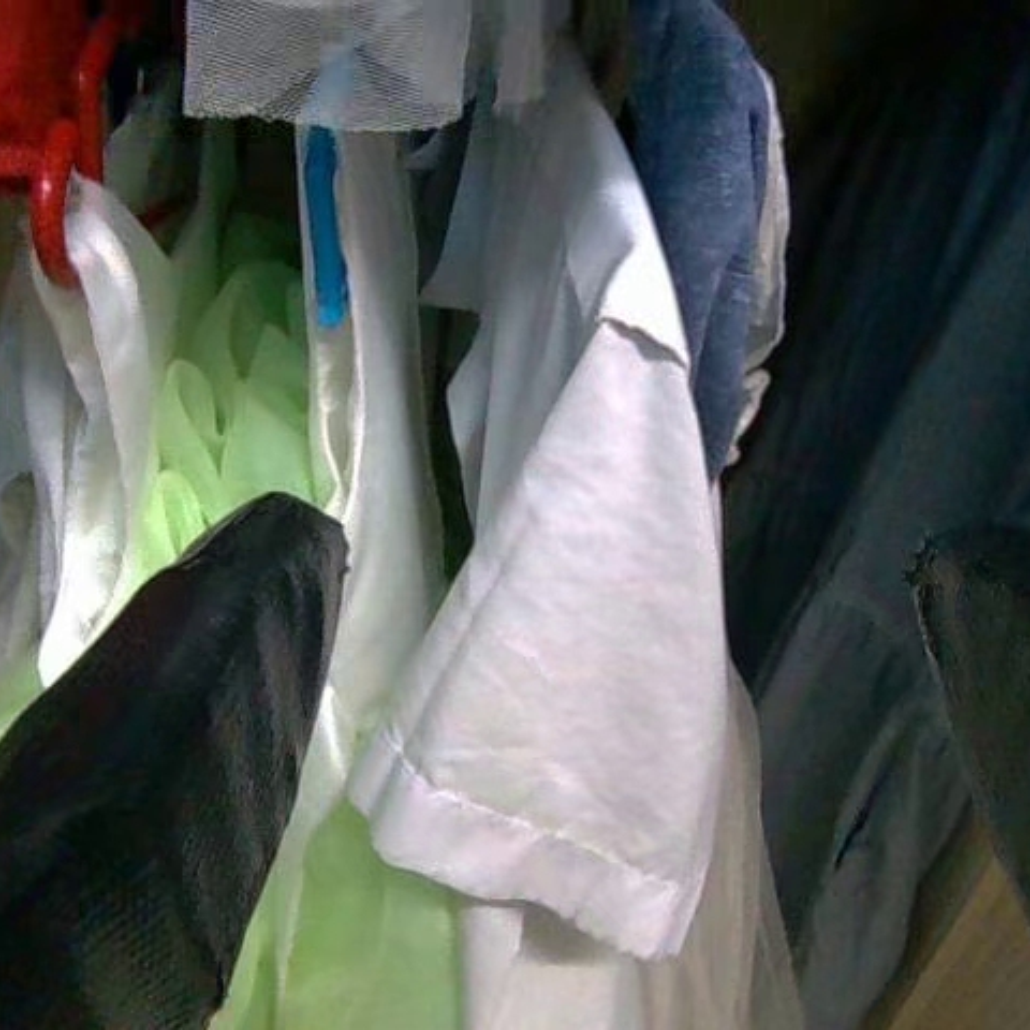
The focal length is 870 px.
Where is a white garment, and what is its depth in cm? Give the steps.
Position in the image: (543, 760)
Opposite edges: (518, 899), (630, 163)
Span in pixels = sqrt((630 - 518)^2 + (899 - 163)^2) = 744 px
True span: about 19.6 cm
Depth = focal length * true span / span in pixels = 870 * 19.6 / 744 = 22.9 cm
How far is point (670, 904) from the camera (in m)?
0.25
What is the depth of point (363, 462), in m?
0.30
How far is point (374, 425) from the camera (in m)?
0.29
